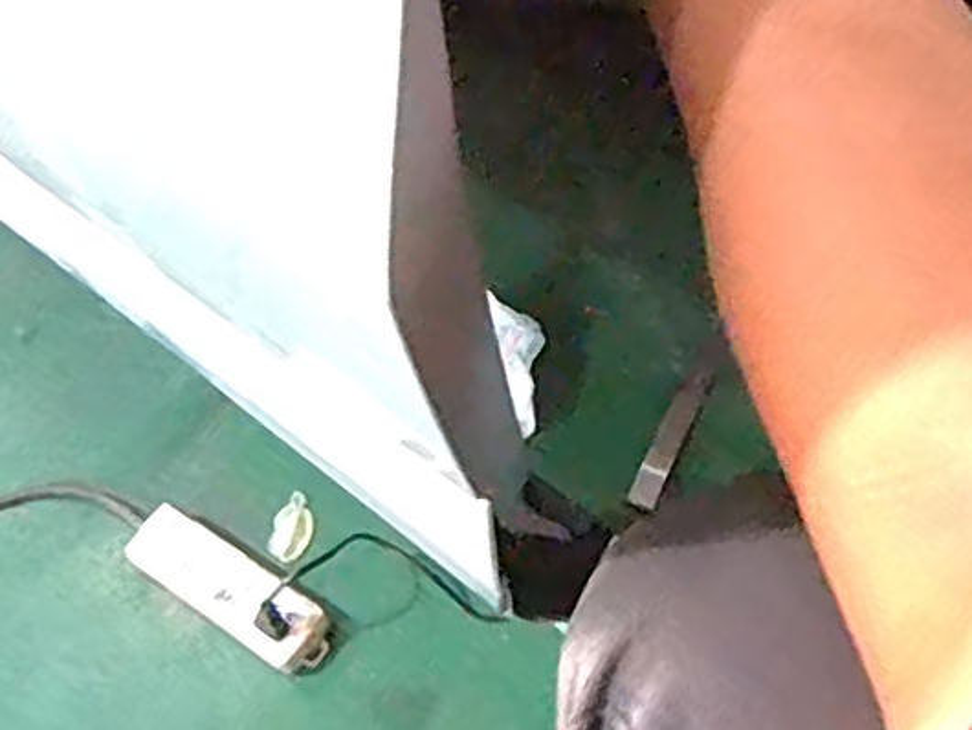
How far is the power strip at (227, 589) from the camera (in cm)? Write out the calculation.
Endpoints: (140, 525), (325, 658)
Real span ~ 17.8 cm
Span in the image = sqrt((325 - 140)**2 + (658 - 525)**2) = 228 px
Focal length ~ 1040 px
Depth = focal length * real span / span in the image = 1040 * 17.8 / 228 = 81.2 cm
